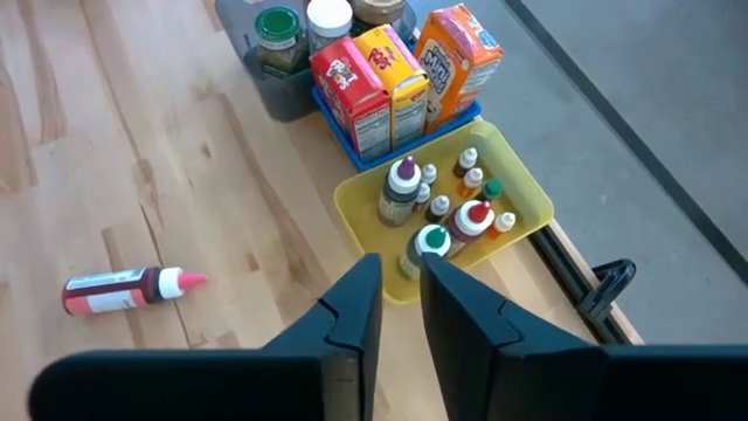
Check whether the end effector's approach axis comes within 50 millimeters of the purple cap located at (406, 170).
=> yes
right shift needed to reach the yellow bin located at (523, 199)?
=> yes
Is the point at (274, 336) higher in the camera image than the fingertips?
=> no
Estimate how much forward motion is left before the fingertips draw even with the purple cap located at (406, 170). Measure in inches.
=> approximately 8.6 inches
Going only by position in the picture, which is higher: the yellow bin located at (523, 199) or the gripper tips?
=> the yellow bin located at (523, 199)
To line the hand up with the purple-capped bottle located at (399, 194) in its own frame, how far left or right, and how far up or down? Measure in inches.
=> right 0.6 inches / down 2.0 inches
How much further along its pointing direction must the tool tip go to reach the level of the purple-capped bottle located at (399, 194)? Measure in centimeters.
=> approximately 22.6 centimeters
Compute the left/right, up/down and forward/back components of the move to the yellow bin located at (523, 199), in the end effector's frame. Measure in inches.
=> right 5.8 inches / down 2.9 inches / forward 11.0 inches
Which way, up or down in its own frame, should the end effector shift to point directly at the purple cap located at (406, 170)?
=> down
